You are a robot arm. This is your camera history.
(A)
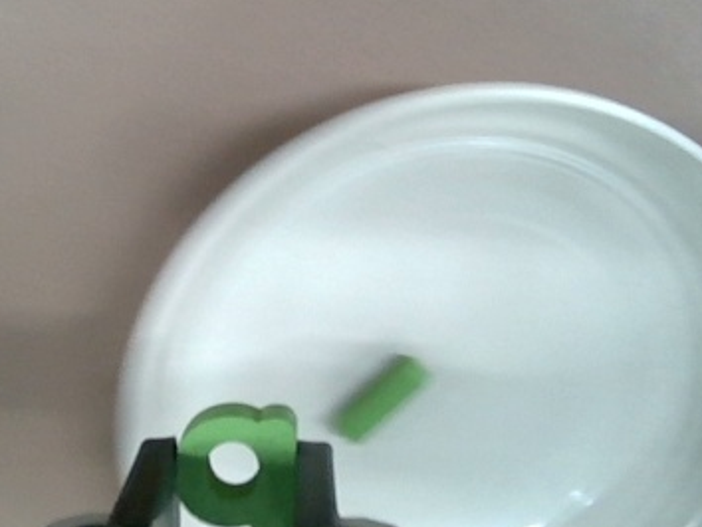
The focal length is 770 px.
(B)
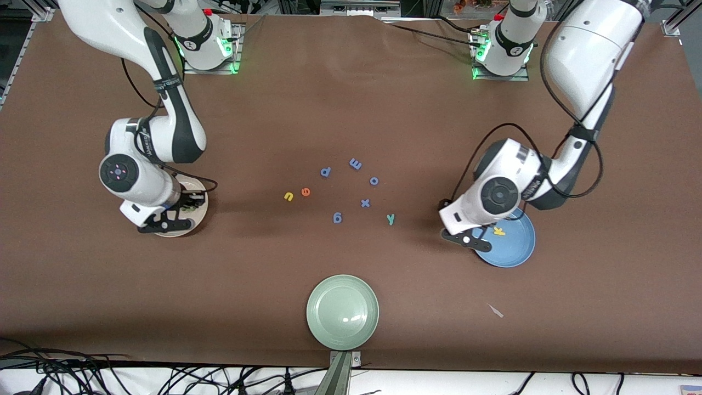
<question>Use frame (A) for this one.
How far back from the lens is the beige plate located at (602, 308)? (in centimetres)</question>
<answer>24 cm</answer>
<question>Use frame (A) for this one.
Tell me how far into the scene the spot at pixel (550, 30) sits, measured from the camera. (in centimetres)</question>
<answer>22 cm</answer>
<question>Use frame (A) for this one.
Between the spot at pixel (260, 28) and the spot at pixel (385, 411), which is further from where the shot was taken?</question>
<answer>The spot at pixel (385, 411)</answer>
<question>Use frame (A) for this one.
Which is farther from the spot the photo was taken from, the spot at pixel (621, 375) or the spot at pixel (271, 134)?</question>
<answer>The spot at pixel (621, 375)</answer>
